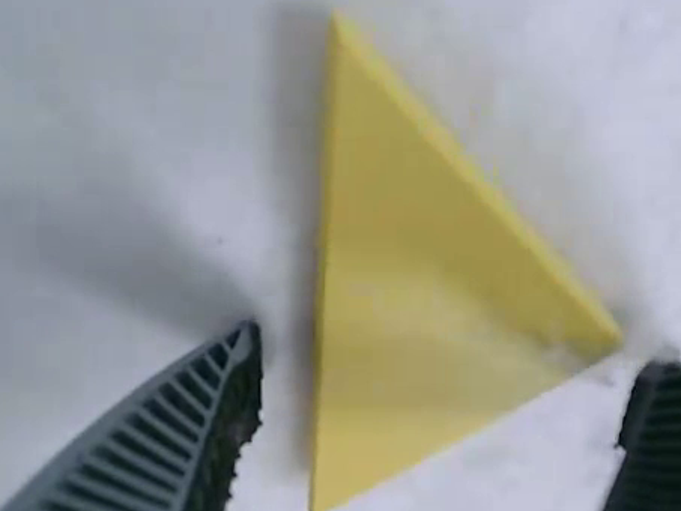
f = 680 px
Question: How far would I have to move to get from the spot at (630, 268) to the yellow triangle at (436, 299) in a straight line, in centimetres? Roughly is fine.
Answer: 3

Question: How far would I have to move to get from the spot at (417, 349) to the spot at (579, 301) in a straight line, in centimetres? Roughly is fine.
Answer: 3

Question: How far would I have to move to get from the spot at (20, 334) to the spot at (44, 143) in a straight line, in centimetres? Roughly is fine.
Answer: 4

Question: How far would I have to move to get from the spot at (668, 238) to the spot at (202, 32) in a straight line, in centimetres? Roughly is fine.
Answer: 8

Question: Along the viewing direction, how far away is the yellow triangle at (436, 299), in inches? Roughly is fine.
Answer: 5

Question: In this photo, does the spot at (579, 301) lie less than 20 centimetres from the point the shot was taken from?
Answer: Yes.

